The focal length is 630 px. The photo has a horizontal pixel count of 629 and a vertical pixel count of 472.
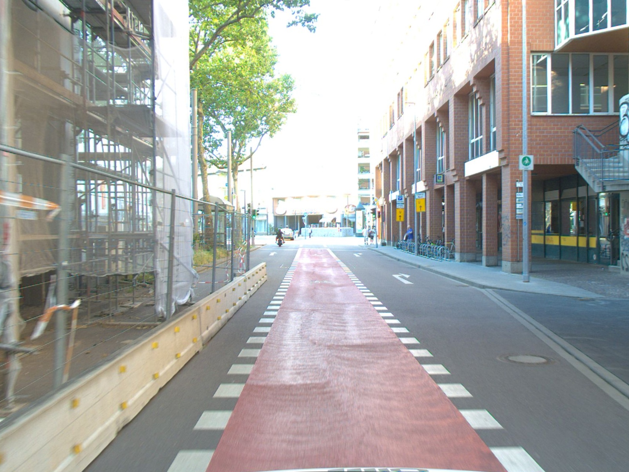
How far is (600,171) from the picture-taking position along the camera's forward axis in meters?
18.1

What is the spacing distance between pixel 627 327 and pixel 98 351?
8.04 meters

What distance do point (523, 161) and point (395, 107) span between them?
104ft

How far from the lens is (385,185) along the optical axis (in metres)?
57.5

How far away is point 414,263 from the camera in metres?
30.1

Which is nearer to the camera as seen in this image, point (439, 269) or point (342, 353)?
point (342, 353)

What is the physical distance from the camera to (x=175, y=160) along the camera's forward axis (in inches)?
454

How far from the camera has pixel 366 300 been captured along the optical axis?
1462 cm

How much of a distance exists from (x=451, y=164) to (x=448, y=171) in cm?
307

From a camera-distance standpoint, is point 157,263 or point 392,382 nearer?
point 392,382

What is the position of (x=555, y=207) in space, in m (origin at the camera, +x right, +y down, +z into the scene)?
(11.48, -1.31, 29.73)

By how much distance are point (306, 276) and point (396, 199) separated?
26.0 m

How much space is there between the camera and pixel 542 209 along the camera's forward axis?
30237 millimetres

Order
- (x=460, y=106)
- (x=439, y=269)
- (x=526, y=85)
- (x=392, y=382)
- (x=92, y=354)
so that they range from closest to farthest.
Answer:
(x=392, y=382), (x=92, y=354), (x=526, y=85), (x=439, y=269), (x=460, y=106)

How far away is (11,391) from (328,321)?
18.7ft

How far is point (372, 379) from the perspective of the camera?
6.71m

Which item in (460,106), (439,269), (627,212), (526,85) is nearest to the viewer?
(627,212)

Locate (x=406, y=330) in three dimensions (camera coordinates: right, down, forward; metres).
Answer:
(1.47, 1.44, 10.14)

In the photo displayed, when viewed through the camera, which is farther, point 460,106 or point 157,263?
point 460,106

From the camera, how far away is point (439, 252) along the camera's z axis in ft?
103

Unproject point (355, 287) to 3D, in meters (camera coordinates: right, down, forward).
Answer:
(1.17, 1.38, 17.97)

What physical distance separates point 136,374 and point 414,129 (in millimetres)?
33387

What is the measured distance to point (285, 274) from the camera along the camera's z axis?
22.5m
